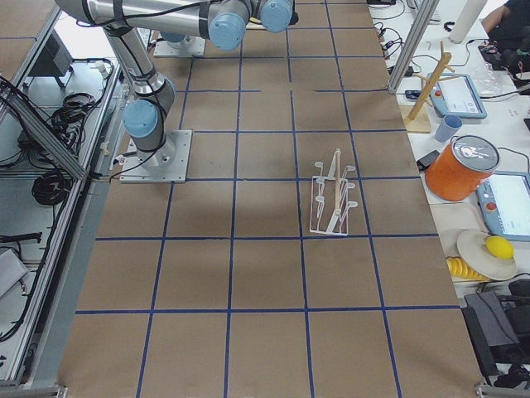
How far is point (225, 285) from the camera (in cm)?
98.1
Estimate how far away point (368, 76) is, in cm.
146.1
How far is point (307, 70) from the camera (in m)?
1.490
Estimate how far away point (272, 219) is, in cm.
109.9
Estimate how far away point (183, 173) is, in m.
1.184
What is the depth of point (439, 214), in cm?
118.3
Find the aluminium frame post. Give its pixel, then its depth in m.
(422, 20), 1.112 m
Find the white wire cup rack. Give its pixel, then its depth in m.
(329, 206), 1.121 m
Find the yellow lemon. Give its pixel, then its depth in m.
(499, 246), 1.038 m
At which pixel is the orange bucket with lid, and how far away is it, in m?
(469, 161), 1.057 m
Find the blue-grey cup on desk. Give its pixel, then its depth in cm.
(450, 124), 130.8 cm
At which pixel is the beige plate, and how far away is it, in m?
(473, 247), 1.086 m
